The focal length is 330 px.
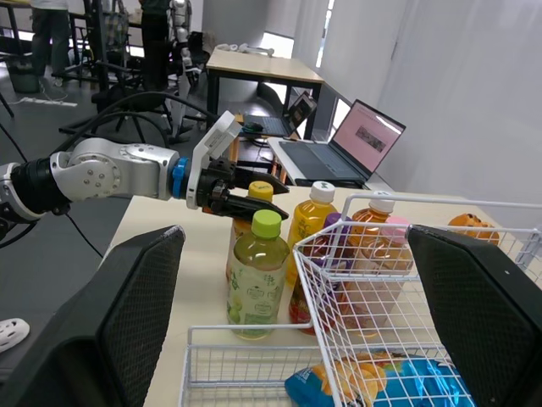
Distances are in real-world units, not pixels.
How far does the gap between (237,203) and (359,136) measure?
3.246ft

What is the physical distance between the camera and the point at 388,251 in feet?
1.22

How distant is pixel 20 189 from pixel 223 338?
0.28 metres

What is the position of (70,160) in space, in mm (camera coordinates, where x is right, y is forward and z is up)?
(-222, 366, 53)

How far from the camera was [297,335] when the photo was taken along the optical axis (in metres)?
0.41

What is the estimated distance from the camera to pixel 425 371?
27.1cm

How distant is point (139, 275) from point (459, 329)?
2.91 inches

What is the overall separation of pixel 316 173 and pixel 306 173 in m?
0.04

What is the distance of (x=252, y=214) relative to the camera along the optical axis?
1.276 feet

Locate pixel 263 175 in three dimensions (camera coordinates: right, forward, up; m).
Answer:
(-0.008, 0.441, 0.042)

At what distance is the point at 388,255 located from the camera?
37.2 centimetres

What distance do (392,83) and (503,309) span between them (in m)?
1.47

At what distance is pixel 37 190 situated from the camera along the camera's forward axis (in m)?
0.36

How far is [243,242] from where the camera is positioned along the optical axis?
14.02 inches

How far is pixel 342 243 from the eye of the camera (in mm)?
370

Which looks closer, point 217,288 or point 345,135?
point 217,288

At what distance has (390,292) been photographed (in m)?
0.39

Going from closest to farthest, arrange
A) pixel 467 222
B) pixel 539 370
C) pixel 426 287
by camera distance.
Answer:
pixel 539 370
pixel 426 287
pixel 467 222

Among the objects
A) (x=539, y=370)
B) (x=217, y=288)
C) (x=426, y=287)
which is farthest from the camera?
(x=217, y=288)

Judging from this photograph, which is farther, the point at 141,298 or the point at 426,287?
the point at 426,287

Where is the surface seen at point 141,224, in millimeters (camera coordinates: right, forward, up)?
(-215, 553, -27)

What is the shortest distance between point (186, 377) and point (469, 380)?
28.9 cm

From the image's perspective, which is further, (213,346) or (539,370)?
(213,346)
